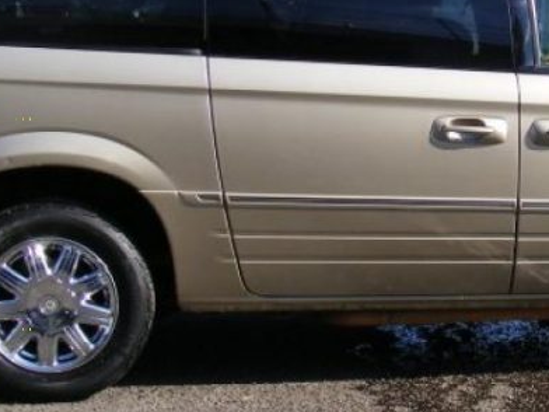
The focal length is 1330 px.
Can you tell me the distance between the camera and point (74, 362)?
515cm

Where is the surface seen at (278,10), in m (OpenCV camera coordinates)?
(0.01, -0.74, 5.05)

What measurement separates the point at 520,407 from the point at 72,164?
1.92 m

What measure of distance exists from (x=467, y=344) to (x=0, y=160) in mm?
2293

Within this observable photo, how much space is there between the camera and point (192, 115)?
4993 mm

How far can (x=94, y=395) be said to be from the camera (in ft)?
17.3

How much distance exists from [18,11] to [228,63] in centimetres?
81

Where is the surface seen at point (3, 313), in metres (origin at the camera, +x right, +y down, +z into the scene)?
(-1.00, 0.39, 5.12)

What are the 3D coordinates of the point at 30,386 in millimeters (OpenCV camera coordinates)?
(-904, 667, 5133)

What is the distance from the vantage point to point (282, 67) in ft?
16.4

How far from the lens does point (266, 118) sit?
499 centimetres

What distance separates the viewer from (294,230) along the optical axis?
5.09 meters

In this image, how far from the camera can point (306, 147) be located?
500 cm

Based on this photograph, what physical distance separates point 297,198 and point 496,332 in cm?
165

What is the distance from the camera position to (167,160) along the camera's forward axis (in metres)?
5.03

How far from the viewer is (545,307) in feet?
17.4

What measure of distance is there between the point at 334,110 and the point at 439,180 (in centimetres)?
48

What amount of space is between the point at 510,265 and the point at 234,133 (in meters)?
1.19
